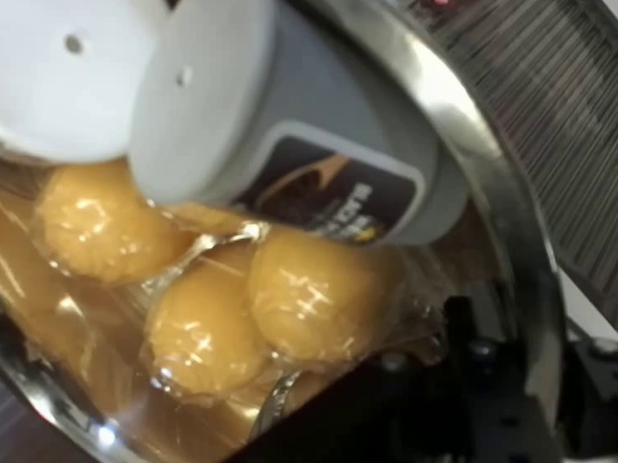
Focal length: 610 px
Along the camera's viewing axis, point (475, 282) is 16.1 cm out.
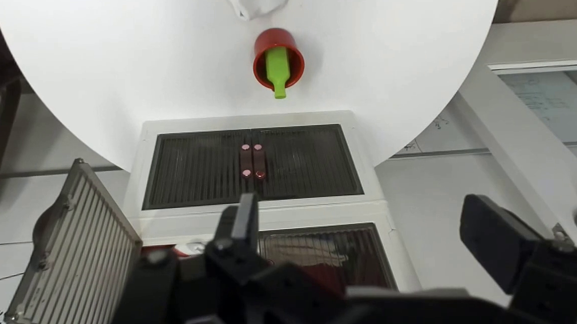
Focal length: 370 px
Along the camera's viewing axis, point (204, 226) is 61.1 cm out.
